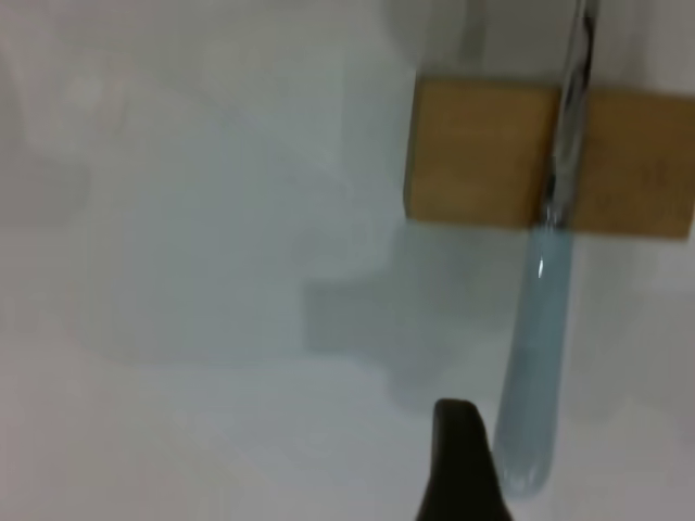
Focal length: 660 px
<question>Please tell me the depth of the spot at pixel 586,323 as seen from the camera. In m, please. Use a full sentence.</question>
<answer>The estimated depth of the spot at pixel 586,323 from the camera is 0.199 metres.</answer>
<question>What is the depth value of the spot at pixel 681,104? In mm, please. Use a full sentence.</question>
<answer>The camera is separated from the spot at pixel 681,104 by 152 millimetres.</answer>
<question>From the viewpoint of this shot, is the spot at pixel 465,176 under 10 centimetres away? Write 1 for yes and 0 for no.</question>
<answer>0</answer>
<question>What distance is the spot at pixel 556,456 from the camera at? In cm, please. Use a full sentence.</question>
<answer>The estimated depth of the spot at pixel 556,456 from the camera is 21.0 centimetres.</answer>
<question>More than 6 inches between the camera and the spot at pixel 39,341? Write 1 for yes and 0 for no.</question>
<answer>1</answer>
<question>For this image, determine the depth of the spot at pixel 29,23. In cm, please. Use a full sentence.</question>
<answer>In camera coordinates, the spot at pixel 29,23 has a depth of 18.4 centimetres.</answer>
